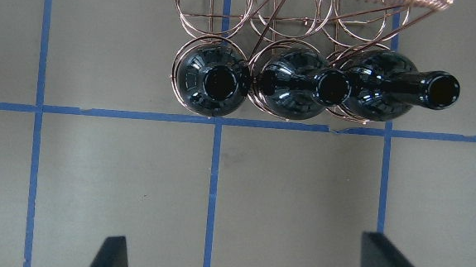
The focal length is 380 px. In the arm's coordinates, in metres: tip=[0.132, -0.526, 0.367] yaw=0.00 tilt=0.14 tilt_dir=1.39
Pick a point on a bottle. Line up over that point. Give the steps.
Bottle: pixel (388, 85)
Going straight down, the gripper lands at: (216, 156)
Gap right in the picture ≈ 0.149 m
Gap up in the picture ≈ 0.079 m
Picture right, in the arm's axes = (cos(yaw), sin(yaw)) = (cos(0.00), sin(0.00)) = (1.000, 0.000)
Picture up, in the arm's axes = (-sin(yaw), cos(yaw)) = (0.000, 1.000)
Move = gap right × picture right + gap up × picture up = 0.149 × (1.000, 0.000) + 0.079 × (0.000, 1.000) = (0.149, 0.079) m
New position = tip + move = (0.132, -0.526) + (0.149, 0.079) = (0.281, -0.447) m
Distance to move = √(0.149² + 0.079²) = 0.169 m
Lined up before the move (within 0.02 m)? 0.169 ≥ 0.02, so no
